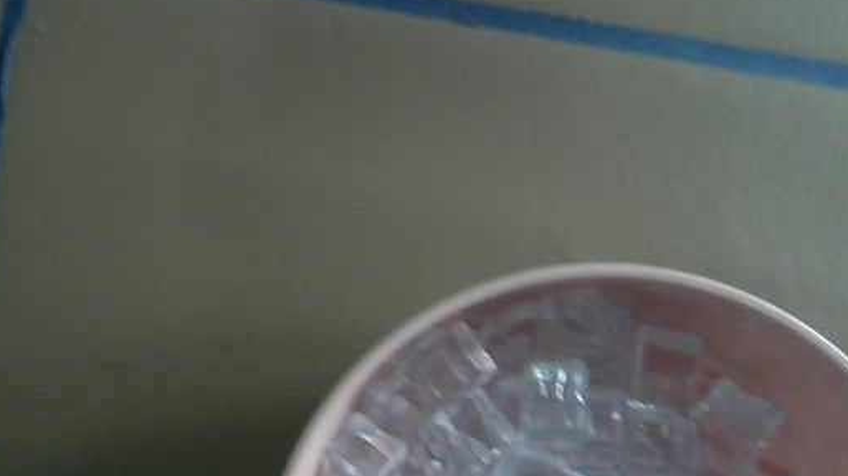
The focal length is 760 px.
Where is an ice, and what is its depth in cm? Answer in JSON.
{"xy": [668, 356], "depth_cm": 26.7}
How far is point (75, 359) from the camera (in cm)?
34.5
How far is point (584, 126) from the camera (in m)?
0.332
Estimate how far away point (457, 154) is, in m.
0.336
